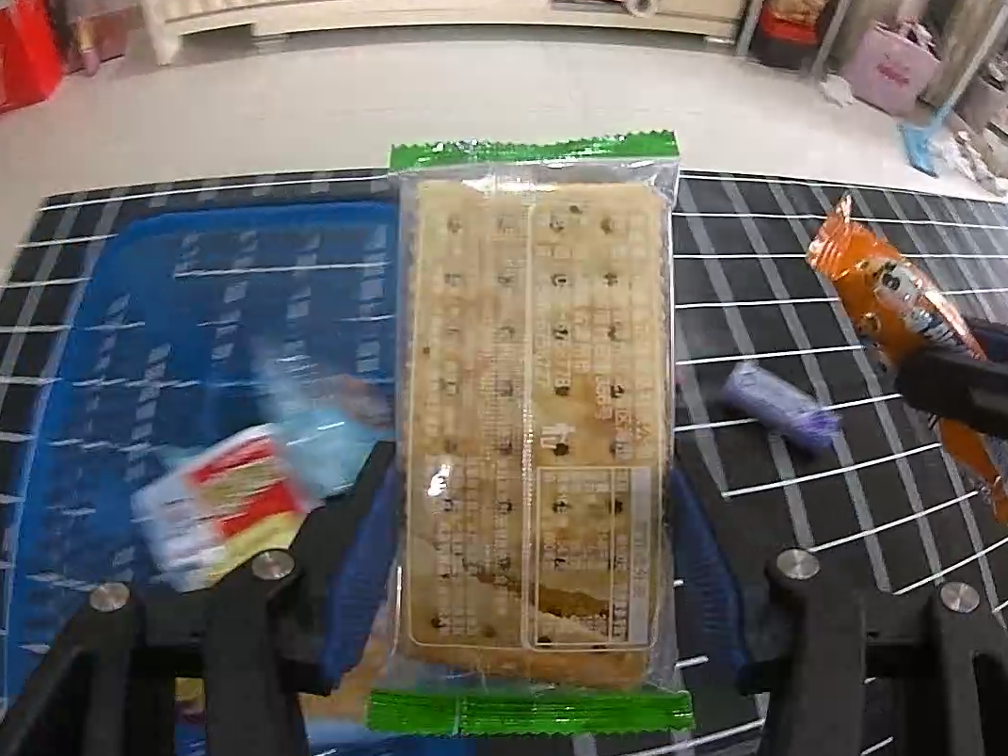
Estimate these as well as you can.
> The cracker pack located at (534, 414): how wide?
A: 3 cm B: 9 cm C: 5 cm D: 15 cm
C
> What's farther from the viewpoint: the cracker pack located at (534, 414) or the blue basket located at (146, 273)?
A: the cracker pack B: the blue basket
B
